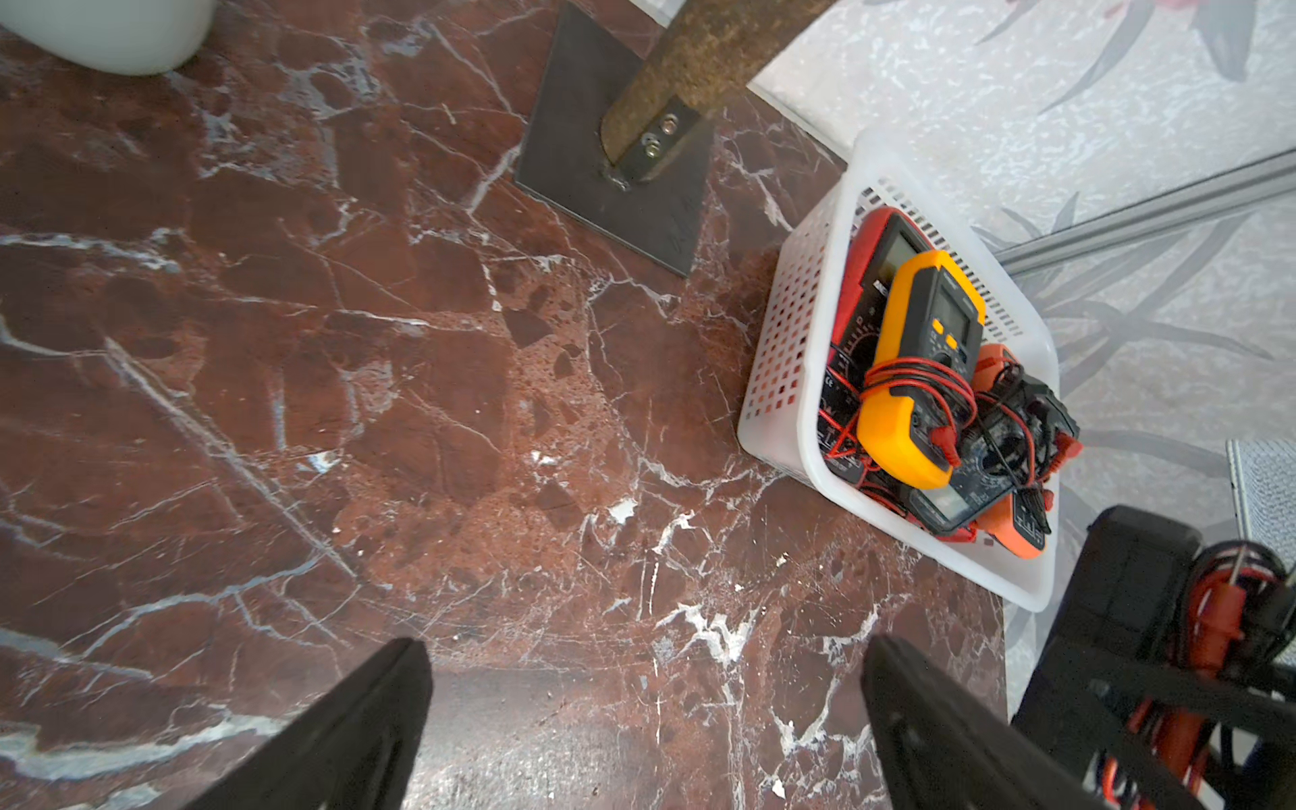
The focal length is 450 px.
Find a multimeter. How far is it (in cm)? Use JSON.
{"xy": [933, 318], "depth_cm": 28.7}
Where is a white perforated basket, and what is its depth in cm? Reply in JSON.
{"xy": [879, 181], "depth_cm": 36.2}
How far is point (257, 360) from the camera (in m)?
0.217
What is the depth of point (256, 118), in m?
0.227
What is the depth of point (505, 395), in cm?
27.6
